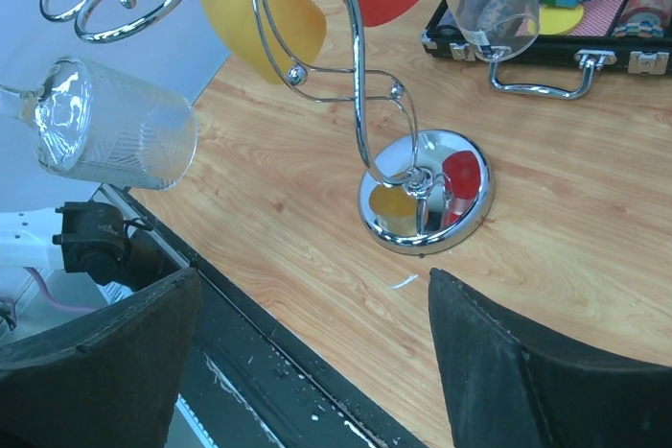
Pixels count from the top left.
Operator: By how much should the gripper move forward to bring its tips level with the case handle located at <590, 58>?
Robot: around 29.2 cm
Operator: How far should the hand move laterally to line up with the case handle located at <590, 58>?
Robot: 25.8 cm right
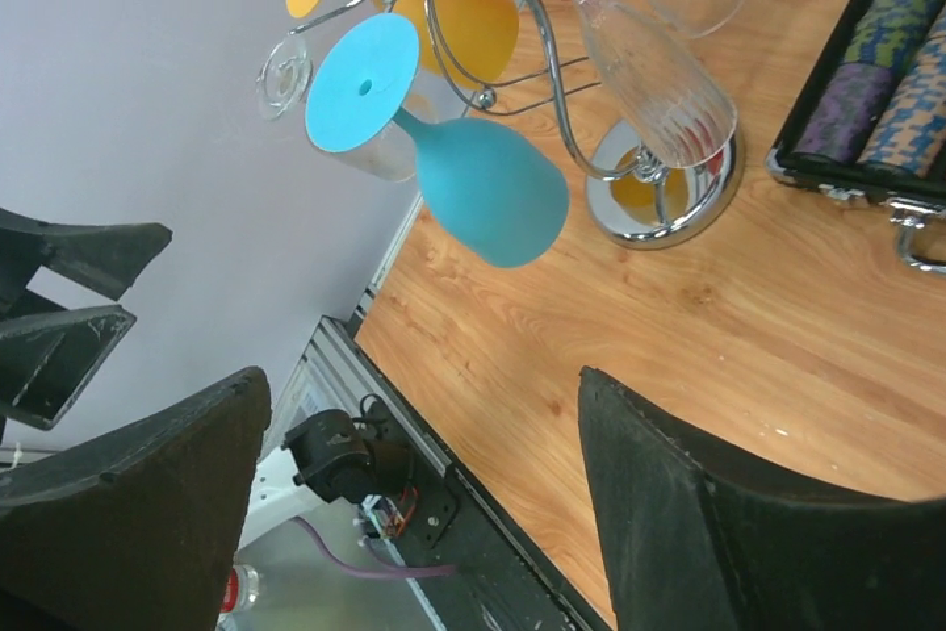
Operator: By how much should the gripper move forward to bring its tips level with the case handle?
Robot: around 19.6 cm
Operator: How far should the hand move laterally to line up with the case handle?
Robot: 30.8 cm right
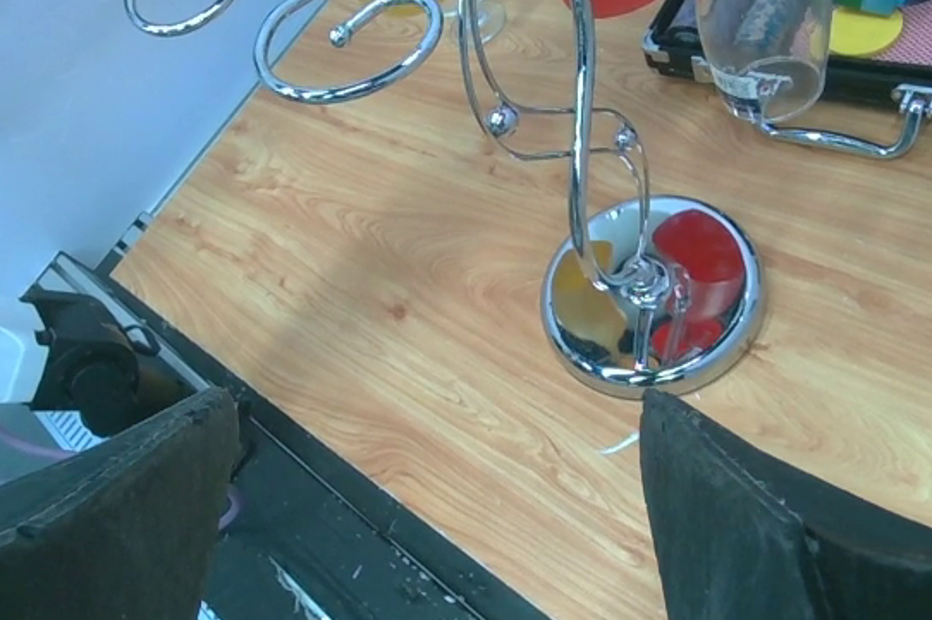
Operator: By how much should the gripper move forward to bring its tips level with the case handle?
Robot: around 30.9 cm
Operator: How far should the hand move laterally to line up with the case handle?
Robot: 29.0 cm right
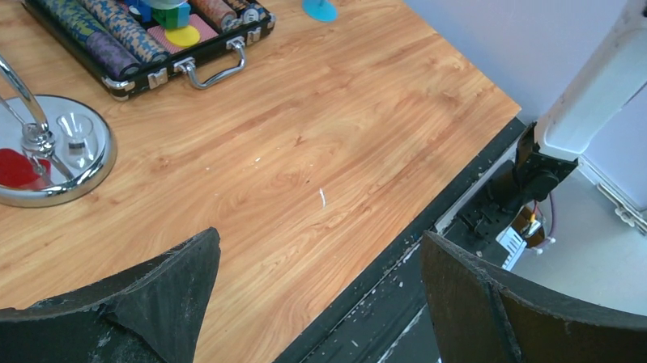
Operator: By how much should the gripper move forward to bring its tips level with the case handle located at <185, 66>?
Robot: around 37.1 cm
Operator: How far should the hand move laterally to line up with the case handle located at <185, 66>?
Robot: 19.2 cm left
